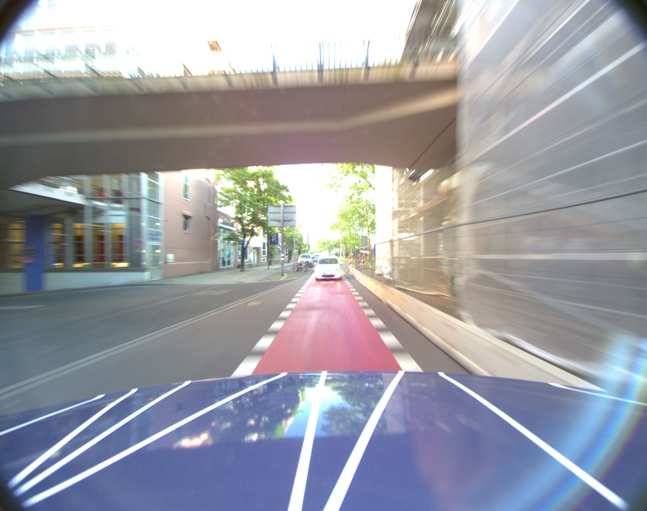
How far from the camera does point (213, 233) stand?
21.6m

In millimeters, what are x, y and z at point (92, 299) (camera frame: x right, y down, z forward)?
(-9674, 1735, 9453)

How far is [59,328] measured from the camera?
18.4 feet

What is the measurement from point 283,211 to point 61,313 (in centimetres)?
1260

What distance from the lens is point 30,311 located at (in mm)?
7629

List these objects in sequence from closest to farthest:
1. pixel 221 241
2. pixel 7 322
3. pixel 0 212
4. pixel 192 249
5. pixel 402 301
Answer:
1. pixel 402 301
2. pixel 7 322
3. pixel 0 212
4. pixel 192 249
5. pixel 221 241

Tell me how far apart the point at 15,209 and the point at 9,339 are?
12.5 m

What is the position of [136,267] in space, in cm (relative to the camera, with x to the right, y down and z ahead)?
(-1264, 65, 1525)

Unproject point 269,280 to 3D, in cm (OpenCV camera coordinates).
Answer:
(-383, 153, 1562)

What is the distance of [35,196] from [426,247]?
63.7 feet

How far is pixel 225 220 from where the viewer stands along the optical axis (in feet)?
79.5

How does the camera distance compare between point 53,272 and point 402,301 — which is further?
point 53,272

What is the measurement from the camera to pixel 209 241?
832 inches

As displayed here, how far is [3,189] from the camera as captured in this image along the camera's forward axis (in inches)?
361

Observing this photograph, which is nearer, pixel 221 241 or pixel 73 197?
pixel 73 197

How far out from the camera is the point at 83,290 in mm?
13257

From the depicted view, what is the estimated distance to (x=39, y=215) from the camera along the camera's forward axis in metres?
13.3

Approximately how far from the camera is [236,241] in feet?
72.3

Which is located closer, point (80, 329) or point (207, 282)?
point (80, 329)

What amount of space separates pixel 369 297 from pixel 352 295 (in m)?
0.79

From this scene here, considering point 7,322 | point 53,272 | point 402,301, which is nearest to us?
point 402,301

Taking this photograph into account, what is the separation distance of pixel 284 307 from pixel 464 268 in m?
5.29

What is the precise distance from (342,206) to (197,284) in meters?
28.2
